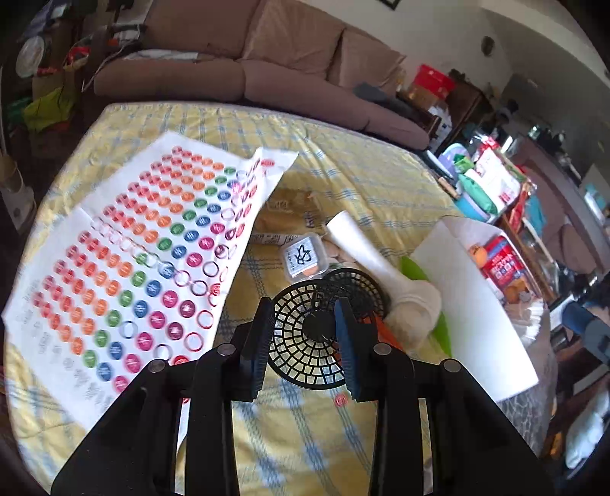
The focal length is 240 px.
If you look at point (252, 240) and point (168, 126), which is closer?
point (252, 240)

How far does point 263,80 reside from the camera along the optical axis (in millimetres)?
758

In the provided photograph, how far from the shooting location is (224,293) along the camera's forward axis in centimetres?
12.6

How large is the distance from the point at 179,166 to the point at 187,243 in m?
0.09

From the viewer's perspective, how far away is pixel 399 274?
18.8 centimetres

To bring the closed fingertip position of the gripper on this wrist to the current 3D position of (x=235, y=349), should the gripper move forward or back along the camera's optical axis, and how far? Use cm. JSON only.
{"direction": "back", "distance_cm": 5.4}

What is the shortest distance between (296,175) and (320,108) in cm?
81.7

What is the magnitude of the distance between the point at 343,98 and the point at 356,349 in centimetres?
116.8

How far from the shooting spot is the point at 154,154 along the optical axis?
0.18 meters

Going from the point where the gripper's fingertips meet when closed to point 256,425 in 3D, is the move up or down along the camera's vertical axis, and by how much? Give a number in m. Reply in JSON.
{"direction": "down", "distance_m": 0.066}

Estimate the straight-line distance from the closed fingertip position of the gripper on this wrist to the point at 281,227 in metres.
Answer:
0.07

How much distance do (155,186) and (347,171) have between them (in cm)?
27.6

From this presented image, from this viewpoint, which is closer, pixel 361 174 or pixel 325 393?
pixel 325 393

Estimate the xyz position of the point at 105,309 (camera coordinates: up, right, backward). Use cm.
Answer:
(-3.9, -12.1, -10.2)

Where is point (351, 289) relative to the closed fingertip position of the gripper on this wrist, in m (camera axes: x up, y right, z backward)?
(0.002, 0.037, -0.044)

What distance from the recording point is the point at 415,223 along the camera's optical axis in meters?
0.33

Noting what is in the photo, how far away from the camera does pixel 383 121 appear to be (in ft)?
3.61

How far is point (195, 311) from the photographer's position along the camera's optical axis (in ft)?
0.40

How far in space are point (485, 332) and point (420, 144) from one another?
4.890 feet

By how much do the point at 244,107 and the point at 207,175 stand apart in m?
0.28

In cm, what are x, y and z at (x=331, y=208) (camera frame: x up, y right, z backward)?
(4.2, 3.2, -25.9)

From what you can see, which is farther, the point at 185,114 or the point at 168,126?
the point at 185,114

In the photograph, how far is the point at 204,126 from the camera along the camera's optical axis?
0.932 ft

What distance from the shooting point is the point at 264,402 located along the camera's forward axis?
11.4 cm

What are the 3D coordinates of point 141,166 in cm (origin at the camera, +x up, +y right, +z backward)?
(7.4, -15.0, -17.2)

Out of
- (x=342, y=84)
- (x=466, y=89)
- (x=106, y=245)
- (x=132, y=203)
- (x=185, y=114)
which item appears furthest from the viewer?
(x=466, y=89)

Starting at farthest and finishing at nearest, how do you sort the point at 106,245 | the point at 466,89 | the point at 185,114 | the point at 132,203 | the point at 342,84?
1. the point at 466,89
2. the point at 342,84
3. the point at 185,114
4. the point at 132,203
5. the point at 106,245
